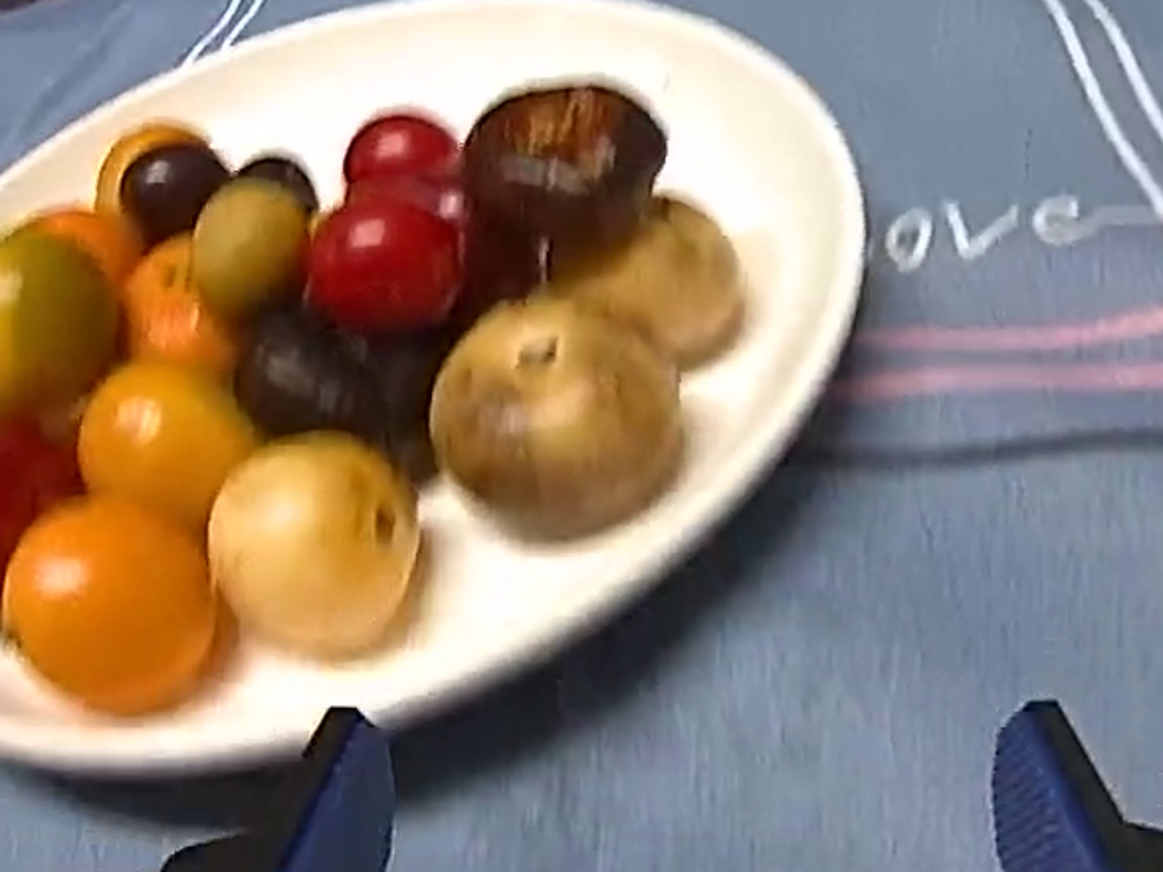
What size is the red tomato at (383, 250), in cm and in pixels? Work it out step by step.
True size ≈ 2.8 cm
Edge pixels: (383, 187), (383, 331)
Size in the image = 331 - 187 = 144 px
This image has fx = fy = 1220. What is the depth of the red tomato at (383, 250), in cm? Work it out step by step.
Distance = focal length · true size / size in the image = 1220 · 2.8 / 144 = 23.7 cm
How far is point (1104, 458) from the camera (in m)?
0.225
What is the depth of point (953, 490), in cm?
22.6
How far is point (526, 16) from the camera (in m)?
0.334
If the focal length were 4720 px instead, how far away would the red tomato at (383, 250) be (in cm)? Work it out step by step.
Distance = focal length · true size / size in the image = 4720 · 2.8 / 144 = 91.8 cm
